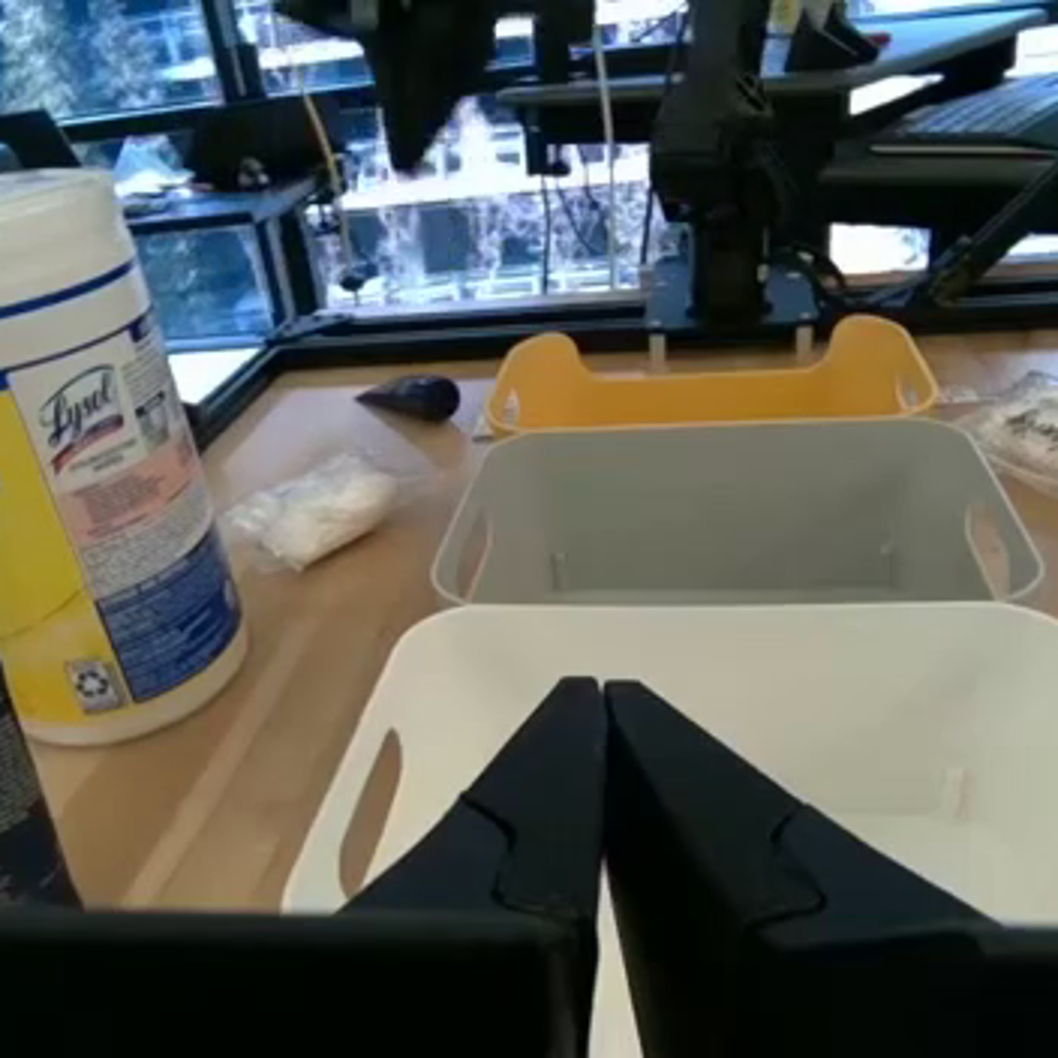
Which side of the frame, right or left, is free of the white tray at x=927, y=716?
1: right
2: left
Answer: 2: left
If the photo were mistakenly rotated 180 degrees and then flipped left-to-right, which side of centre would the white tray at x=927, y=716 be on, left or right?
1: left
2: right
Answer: 2: right
